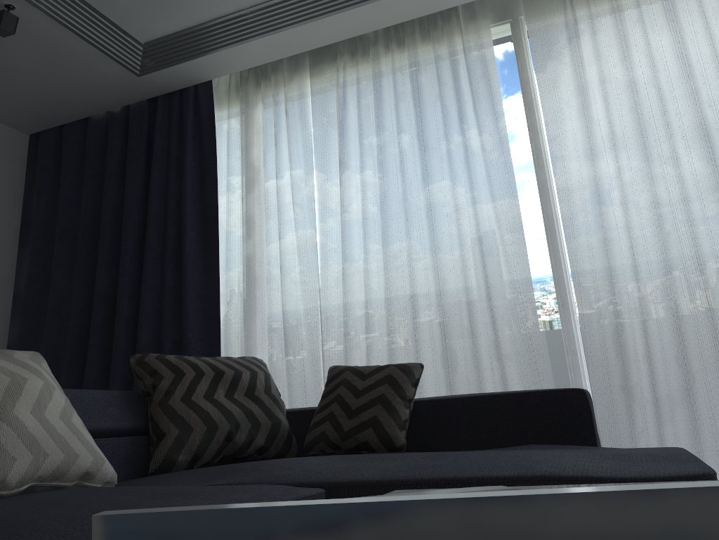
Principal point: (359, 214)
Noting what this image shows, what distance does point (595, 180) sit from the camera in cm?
284

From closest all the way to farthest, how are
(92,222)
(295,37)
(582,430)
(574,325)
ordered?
(582,430) < (574,325) < (295,37) < (92,222)

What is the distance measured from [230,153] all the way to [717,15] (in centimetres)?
270

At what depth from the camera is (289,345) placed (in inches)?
129

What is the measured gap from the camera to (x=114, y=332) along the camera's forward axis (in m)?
3.65

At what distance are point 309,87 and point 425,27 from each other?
78cm

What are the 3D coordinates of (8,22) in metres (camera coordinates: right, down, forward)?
(-1.76, -0.96, 3.11)

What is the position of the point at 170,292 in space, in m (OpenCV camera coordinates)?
(-1.11, 0.46, 3.63)

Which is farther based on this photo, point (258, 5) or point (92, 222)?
point (92, 222)

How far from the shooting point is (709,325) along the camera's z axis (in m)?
2.56

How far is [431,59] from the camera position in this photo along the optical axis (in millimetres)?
3519

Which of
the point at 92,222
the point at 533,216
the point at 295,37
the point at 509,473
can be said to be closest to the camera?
the point at 509,473

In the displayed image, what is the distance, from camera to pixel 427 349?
10.0 ft

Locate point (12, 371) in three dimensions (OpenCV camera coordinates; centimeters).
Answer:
(-88, 40, 158)

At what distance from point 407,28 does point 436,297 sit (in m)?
1.57

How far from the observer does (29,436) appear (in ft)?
4.80

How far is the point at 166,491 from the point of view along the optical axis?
1333 millimetres

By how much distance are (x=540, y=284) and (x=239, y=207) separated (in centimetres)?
181

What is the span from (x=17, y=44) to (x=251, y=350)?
2140mm

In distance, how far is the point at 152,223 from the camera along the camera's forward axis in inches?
149

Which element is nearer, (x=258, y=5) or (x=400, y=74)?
(x=258, y=5)

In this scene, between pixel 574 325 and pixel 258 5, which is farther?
pixel 258 5

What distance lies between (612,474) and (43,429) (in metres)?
1.32
